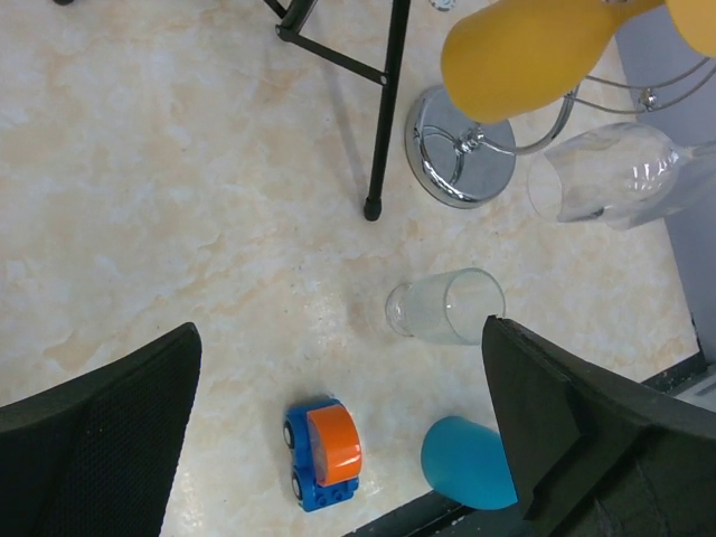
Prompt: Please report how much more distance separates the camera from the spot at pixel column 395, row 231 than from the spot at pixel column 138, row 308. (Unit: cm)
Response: Just about 11.5cm.

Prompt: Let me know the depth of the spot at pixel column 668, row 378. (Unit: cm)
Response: Roughly 69.8cm from the viewpoint.

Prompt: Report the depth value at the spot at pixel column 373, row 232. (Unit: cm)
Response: It's roughly 51.9cm from the lens.

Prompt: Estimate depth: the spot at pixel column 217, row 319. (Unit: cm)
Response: 44.3cm or so.

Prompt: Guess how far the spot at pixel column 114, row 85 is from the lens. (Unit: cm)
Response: Around 42.7cm.

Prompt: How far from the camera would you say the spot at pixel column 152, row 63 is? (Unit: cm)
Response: Approximately 44.3cm.

